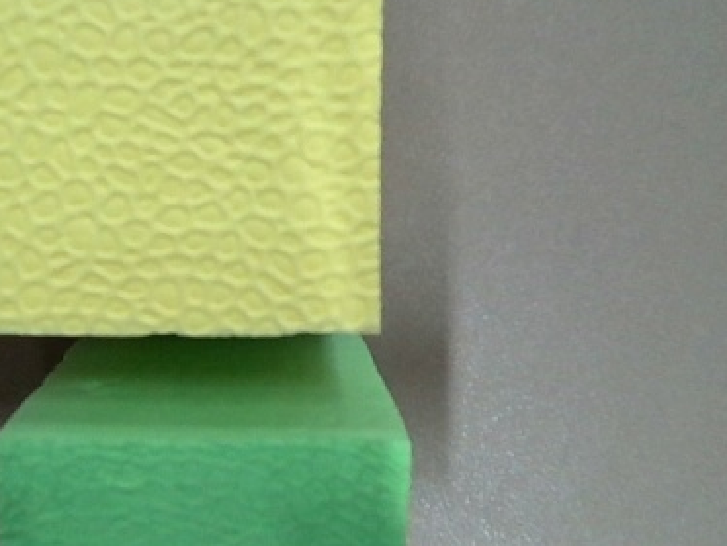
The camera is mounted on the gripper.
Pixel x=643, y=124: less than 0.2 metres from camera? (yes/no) yes
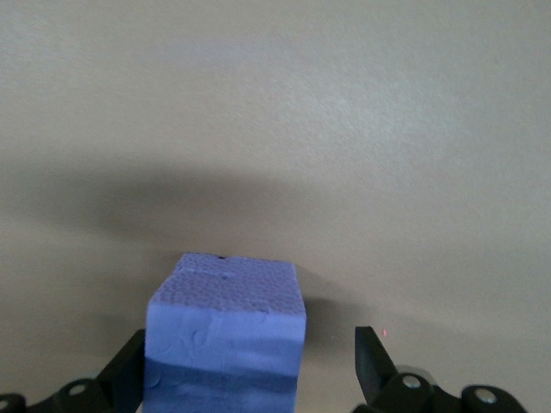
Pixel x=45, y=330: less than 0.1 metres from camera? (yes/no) no
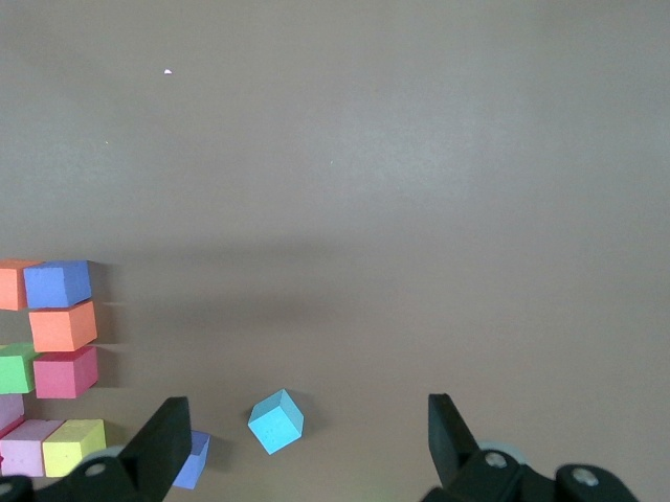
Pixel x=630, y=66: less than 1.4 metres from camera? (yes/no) yes
